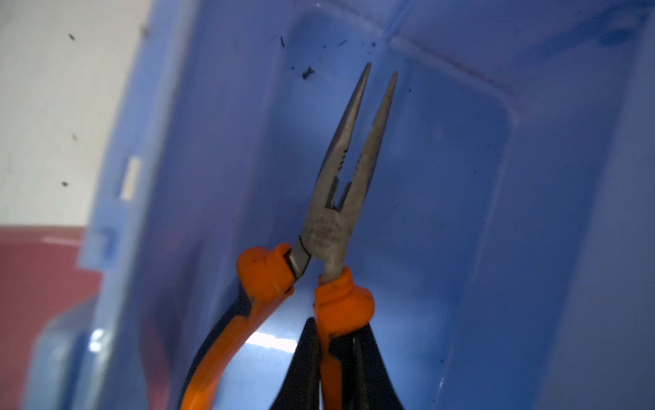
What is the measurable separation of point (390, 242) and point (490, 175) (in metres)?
0.064

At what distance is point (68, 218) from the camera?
9.0 cm

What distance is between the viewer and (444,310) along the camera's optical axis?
0.130 m

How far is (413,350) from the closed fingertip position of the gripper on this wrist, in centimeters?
6.4

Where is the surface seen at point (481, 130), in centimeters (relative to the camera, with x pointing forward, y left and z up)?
(11.9, -7.6, 3.4)

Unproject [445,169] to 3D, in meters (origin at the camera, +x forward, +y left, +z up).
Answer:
(0.119, -0.058, 0.015)

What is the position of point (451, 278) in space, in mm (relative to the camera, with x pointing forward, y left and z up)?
(128, -65, -41)

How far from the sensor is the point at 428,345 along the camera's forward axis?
5.11 inches

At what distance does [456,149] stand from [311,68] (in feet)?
0.268

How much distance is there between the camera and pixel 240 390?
4.42 inches

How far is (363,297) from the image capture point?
2.95 inches

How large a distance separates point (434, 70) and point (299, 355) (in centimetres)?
12.8

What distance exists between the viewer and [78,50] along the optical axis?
88mm

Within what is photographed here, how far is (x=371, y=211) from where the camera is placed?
0.117 m

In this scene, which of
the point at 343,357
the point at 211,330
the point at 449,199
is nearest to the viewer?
the point at 343,357

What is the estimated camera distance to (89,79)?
8.9 cm

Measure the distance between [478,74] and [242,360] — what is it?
0.176m

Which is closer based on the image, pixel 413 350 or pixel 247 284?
pixel 247 284

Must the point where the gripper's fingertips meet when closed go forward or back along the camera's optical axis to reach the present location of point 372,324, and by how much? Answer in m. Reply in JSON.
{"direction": "forward", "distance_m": 0.029}

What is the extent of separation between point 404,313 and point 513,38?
0.127 metres

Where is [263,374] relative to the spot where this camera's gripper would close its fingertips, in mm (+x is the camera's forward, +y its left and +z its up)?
(20, 35, -31)

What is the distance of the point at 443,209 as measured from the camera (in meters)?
0.122

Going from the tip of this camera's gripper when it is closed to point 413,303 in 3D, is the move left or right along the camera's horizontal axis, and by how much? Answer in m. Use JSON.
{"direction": "right", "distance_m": 0.045}

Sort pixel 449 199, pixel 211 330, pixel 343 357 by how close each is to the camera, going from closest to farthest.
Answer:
pixel 343 357
pixel 211 330
pixel 449 199

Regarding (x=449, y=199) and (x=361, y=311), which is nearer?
(x=361, y=311)

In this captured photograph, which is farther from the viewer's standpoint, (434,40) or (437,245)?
(437,245)
